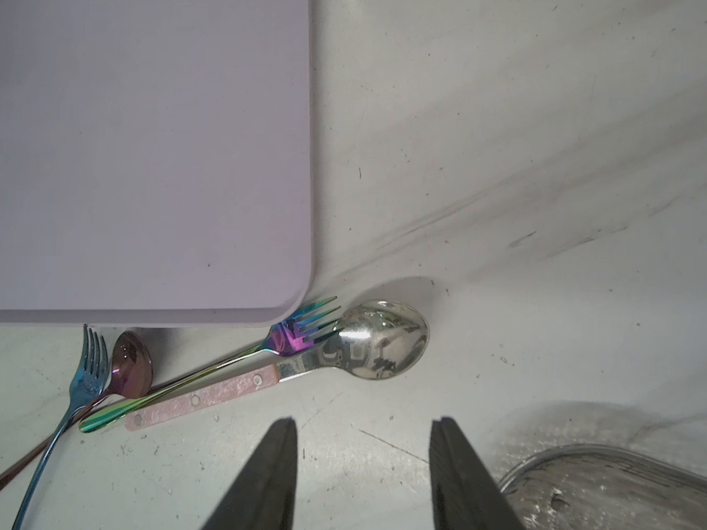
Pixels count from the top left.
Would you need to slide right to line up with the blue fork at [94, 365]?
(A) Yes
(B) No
(B) No
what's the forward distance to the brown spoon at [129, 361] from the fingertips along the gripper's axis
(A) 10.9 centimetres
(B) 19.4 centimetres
(A) 10.9 centimetres
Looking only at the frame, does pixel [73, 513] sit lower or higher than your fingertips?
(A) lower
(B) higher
(A) lower
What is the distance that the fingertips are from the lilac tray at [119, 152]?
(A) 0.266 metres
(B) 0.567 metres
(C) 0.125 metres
(A) 0.266 metres
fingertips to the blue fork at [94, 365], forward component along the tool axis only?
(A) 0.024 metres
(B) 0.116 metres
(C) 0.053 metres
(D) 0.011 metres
(B) 0.116 metres
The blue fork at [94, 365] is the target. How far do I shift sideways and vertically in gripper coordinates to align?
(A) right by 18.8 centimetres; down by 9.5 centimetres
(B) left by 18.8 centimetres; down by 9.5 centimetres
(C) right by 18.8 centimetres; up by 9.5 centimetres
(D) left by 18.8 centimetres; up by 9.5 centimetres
(B) left by 18.8 centimetres; down by 9.5 centimetres
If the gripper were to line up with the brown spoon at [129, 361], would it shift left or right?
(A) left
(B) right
(A) left
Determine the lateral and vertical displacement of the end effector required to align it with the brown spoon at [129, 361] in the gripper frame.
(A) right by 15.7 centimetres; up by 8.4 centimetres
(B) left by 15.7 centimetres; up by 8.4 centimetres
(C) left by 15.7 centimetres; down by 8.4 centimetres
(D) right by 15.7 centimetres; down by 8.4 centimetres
(C) left by 15.7 centimetres; down by 8.4 centimetres
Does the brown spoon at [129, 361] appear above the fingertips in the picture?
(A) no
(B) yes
(B) yes
